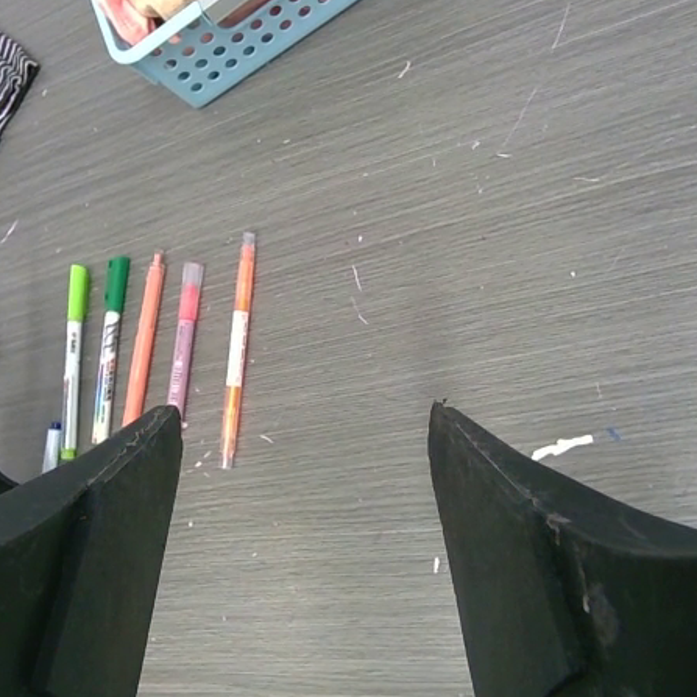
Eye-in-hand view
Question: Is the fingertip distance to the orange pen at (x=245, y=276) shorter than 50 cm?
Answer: yes

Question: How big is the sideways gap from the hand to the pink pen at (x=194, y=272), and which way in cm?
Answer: left: 7.5

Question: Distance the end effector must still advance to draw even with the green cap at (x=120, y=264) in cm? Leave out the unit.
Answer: 24.4

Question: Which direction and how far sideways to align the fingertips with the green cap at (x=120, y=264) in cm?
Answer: left: 13.3

